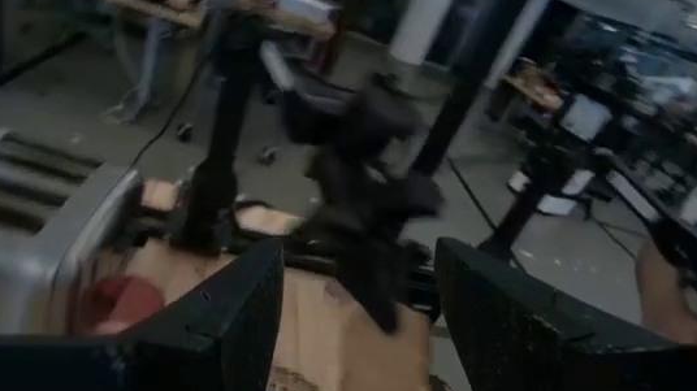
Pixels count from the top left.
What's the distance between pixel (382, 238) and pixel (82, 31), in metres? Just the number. 4.14
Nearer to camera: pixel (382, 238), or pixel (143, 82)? pixel (382, 238)
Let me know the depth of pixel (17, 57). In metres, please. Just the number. 2.82
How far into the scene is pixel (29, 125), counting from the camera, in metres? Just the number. 2.29
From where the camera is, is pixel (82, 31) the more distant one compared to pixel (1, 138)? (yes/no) Yes
